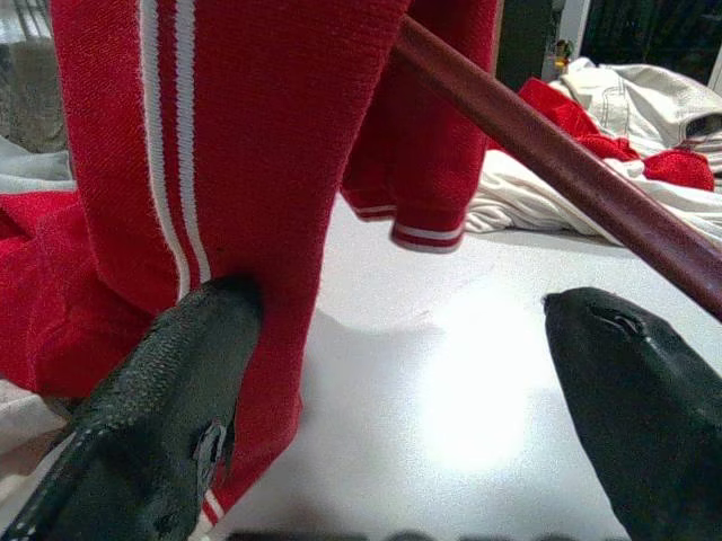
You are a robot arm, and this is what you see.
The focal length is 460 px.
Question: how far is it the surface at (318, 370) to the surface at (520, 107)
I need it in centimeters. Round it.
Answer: Roughly 22 cm in a straight line.

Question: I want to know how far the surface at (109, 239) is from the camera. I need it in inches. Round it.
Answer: The depth is 4 in.

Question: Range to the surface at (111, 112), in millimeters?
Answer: Its depth is about 99 mm.

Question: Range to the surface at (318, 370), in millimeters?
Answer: 284 mm from the camera.

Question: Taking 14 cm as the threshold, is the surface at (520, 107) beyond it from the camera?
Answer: No

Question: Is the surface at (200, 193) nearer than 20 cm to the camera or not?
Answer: Yes

